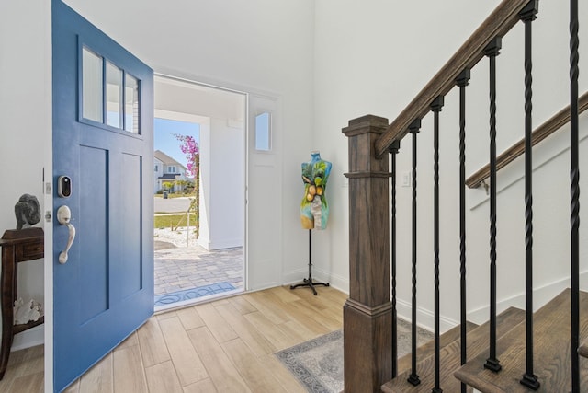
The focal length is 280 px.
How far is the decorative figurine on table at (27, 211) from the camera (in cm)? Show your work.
Edge pixels: (28, 193), (28, 226)
Physical size ~ 21.4 cm
Size in pixels = 226 - 193 = 33 px
Distance from the camera = focal length * physical size / size in pixels = 280 * 21.4 / 33 = 181.6 cm
